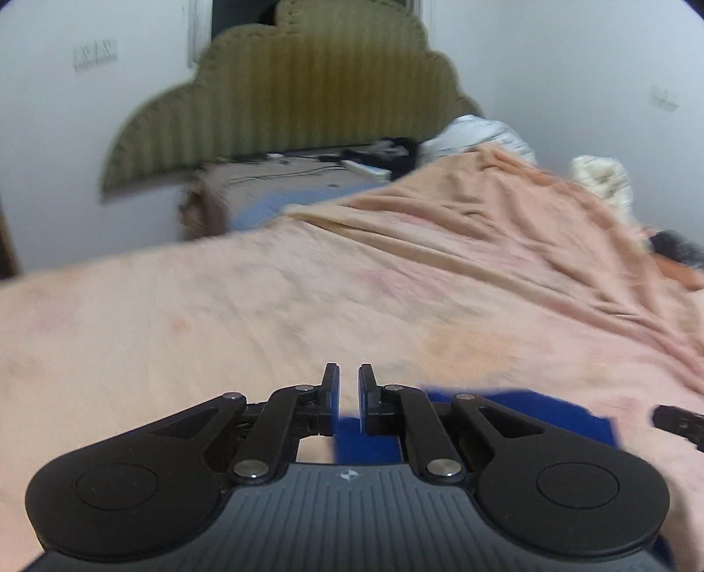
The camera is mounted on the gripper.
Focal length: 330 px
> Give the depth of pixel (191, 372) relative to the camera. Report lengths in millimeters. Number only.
267
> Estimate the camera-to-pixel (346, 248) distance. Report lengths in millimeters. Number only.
464
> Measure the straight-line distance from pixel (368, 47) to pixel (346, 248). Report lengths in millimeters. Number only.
1216
